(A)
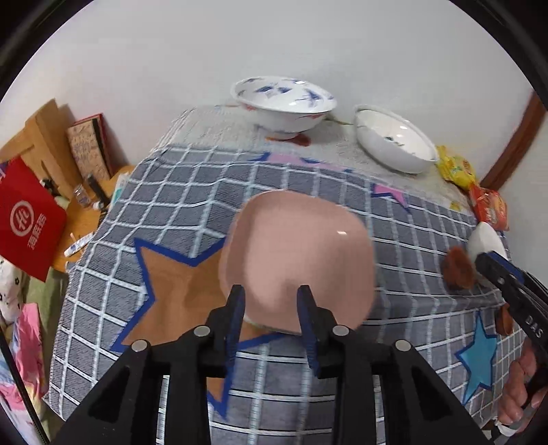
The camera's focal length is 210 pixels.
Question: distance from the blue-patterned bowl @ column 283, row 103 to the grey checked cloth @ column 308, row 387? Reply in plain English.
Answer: It's about 18.3 inches.

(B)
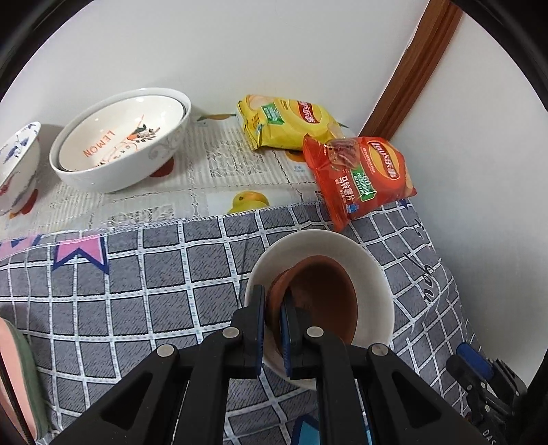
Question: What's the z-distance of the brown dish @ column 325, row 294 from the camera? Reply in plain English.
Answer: 5.3 inches, roughly.

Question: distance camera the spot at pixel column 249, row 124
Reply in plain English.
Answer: Somewhere near 10.6 inches.

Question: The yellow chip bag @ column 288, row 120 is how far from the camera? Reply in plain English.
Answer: 10.4 inches.

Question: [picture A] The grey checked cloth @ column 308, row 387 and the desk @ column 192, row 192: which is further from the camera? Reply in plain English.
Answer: Looks like the desk.

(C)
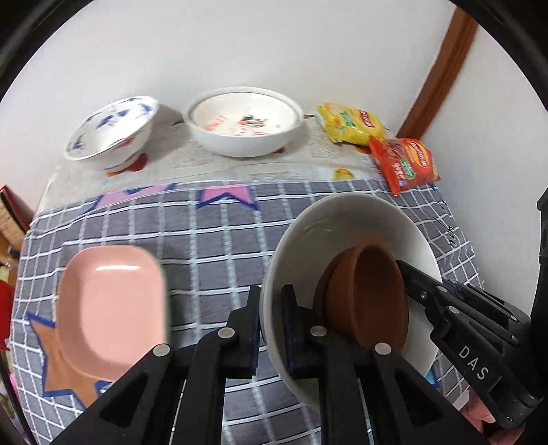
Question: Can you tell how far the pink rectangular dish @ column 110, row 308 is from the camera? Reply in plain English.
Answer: 7.0 inches or so.

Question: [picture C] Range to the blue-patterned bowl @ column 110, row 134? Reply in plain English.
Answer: 11.1 inches or so.

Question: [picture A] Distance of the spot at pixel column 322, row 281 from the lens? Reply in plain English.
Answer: Roughly 7.8 inches from the viewpoint.

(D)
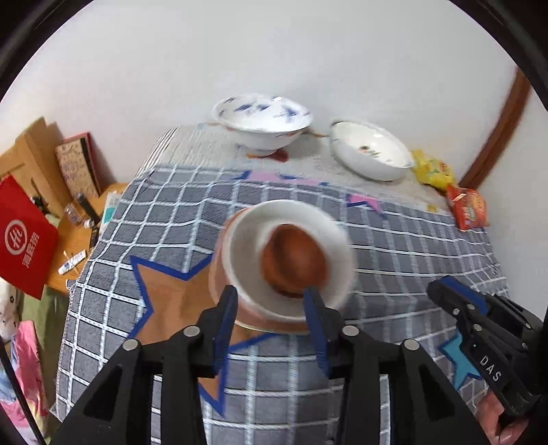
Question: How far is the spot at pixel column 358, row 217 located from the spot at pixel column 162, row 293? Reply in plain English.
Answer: Close to 11.7 inches.

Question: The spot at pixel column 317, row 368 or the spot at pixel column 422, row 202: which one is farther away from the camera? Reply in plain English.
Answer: The spot at pixel column 422, row 202.

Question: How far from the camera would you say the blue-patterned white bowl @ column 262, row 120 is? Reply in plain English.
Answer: Looks like 15.9 inches.

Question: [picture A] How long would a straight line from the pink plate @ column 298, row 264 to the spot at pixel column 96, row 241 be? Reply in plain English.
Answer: Estimated: 9.3 inches.

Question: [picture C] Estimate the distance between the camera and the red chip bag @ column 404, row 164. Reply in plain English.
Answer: 12.6 inches.

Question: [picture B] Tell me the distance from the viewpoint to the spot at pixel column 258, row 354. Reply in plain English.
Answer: 2.9 inches, roughly.

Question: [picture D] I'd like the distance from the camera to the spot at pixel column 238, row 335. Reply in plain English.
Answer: Its depth is about 8.0 inches.

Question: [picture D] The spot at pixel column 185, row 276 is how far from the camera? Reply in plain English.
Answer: Somewhere near 8.4 inches.

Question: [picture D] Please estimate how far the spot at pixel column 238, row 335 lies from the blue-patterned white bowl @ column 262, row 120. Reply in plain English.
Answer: About 16.1 inches apart.

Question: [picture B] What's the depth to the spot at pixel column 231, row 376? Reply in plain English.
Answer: The spot at pixel column 231, row 376 sits about 2.6 inches away.

